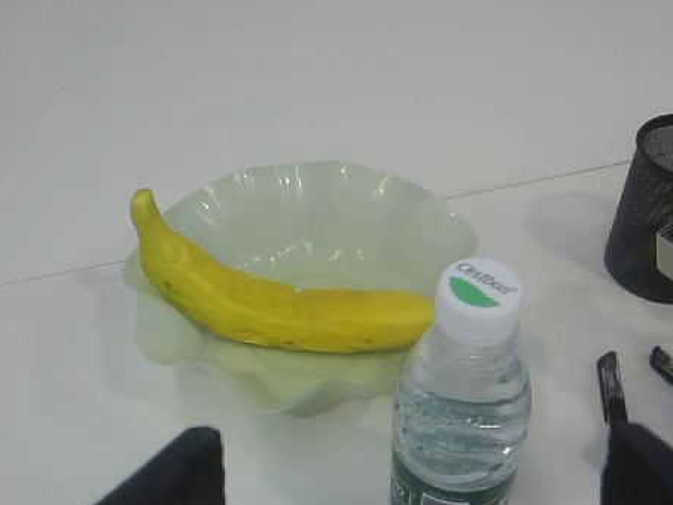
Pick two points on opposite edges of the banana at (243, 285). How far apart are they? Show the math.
True size ≈ 16.9 cm
Edges: (140, 245), (402, 347)
Size in pixels = sqrt((402 - 140)^2 + (347 - 245)^2) = 281 px
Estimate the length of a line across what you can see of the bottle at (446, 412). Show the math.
True size ≈ 5.7 cm
Edges: (393, 405), (527, 424)
Size in pixels = sqrt((527 - 393)^2 + (424 - 405)^2) = 135 px
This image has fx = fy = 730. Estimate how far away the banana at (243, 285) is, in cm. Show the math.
Depth = focal length * true size / size in pixels = 730 * 16.9 / 281 = 43.9 cm
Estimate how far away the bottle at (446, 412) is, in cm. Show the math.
Depth = focal length * true size / size in pixels = 730 * 5.7 / 135 = 30.8 cm
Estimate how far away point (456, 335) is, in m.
0.267
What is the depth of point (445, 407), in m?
0.293
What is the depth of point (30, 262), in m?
0.529
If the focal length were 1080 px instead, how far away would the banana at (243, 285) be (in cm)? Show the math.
Depth = focal length * true size / size in pixels = 1080 * 16.9 / 281 = 65.0 cm
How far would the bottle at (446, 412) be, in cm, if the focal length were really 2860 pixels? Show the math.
Depth = focal length * true size / size in pixels = 2860 * 5.7 / 135 = 120.8 cm
